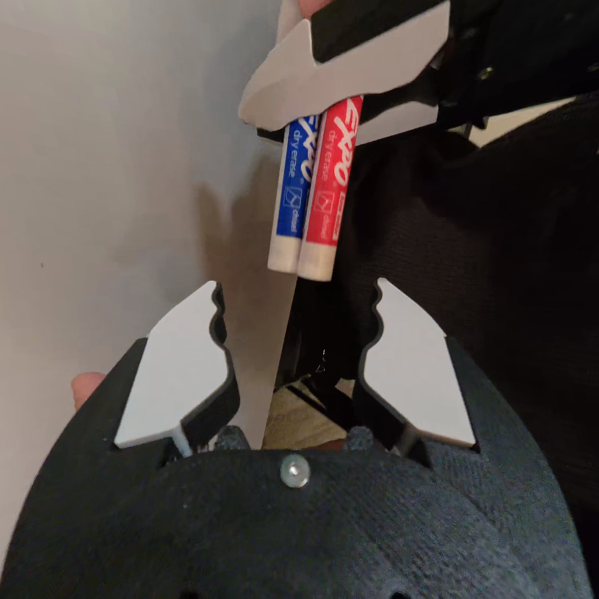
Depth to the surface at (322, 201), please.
About 0.12m.

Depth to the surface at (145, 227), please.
About 0.14m.

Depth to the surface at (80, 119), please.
About 0.12m.

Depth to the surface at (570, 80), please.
About 0.10m.

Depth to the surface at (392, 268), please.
About 0.29m.

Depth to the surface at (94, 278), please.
About 0.13m.

